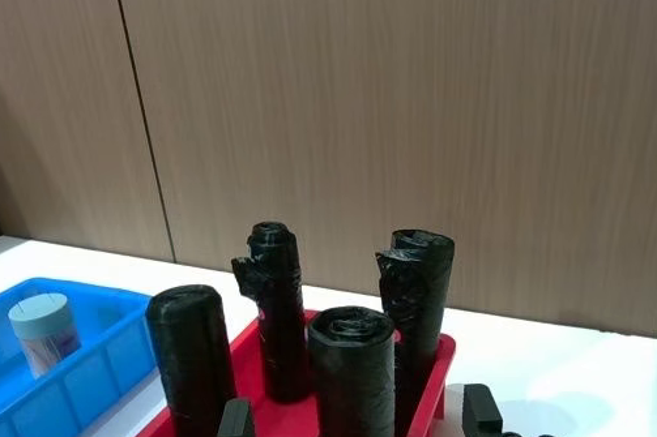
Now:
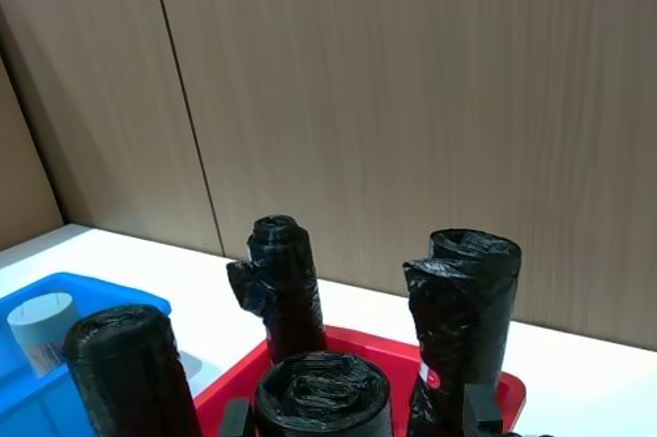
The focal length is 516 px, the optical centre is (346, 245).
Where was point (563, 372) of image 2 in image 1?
[475, 340]
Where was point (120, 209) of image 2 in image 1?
[62, 220]
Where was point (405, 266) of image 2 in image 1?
[377, 255]
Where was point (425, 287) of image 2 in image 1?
[391, 269]
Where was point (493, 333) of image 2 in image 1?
[437, 300]
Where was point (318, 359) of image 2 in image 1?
[341, 311]
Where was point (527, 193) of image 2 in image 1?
[444, 205]
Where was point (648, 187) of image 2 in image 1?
[530, 200]
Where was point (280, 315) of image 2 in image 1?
[273, 297]
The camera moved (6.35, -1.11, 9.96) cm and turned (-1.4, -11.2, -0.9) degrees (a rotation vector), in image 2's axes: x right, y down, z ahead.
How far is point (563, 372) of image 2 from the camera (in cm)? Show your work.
In image 1: (475, 340)
Lens distortion: small
Without the rotation = (475, 340) rotated by (1.4, 11.2, 0.9) degrees = (587, 336)
Disparity in y = 336 - 372 = -36 px
Pixels from centre = 336 - 245 = 91 px
Depth = (focal length * move down - pixels from centre * move ahead) / disparity = (516 * (-1.11) - 91 * 9.96) / (-36) = (-572.76 - 906.36) / (-36) = -1479.12 / (-36) = 41.1 cm
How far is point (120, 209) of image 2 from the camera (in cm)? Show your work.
In image 1: (62, 220)
Lens distortion: small
Without the rotation = (62, 220) rotated by (1.4, 11.2, 0.9) degrees = (182, 206)
Disparity in x = 182 - 120 = 62 px
Pixels from centre = 182 - 346 = -164 px
Depth = (focal length * move right - pixels from centre * move ahead) / disparity = (516 * 6.35 - (-164) * 9.96) / 62 = (3276.6 - (-1633.44)) / 62 = 4910.04 / 62 = 79.2 cm
